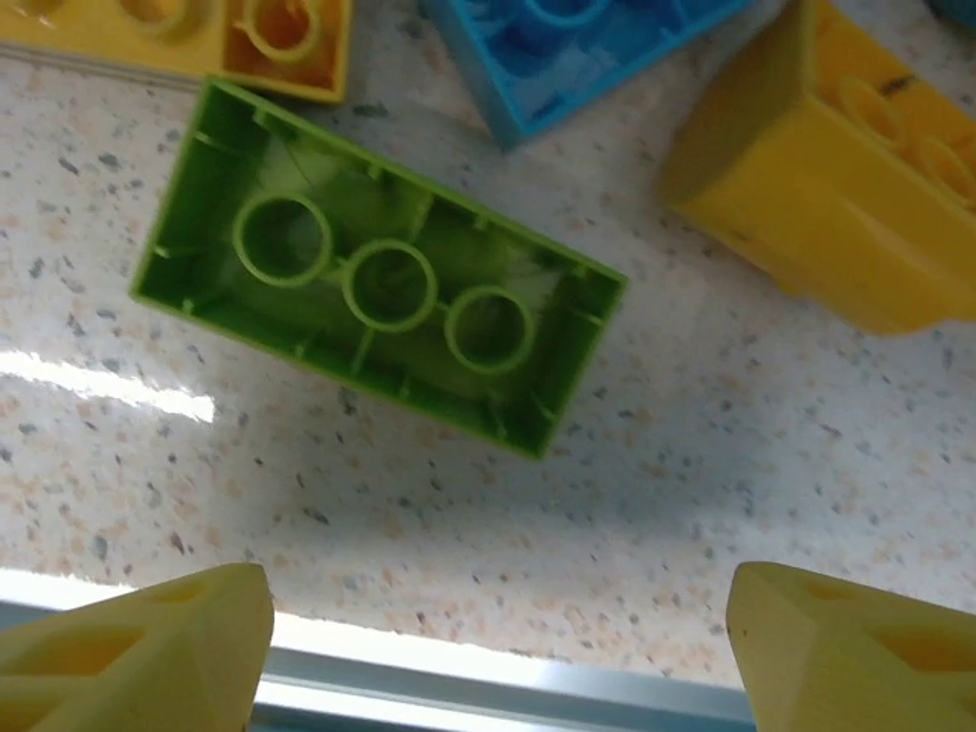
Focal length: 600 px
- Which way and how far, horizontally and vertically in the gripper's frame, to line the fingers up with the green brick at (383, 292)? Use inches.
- left 0.8in / up 1.6in
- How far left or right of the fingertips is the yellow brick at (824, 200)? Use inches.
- right 1.7in
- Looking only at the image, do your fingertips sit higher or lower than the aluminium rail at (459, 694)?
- higher
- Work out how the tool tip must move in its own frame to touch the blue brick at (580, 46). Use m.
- right 0.012m / up 0.077m / forward 0.037m
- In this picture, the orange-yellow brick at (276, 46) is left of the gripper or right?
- left
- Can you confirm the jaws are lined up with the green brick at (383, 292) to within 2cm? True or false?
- false
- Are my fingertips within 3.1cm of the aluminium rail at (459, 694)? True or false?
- false
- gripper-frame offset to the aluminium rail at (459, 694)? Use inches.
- left 0.3in / down 2.0in / forward 0.7in
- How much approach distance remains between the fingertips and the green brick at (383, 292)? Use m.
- 0.027m
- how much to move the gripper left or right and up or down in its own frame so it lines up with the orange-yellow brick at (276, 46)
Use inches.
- left 1.2in / up 3.0in
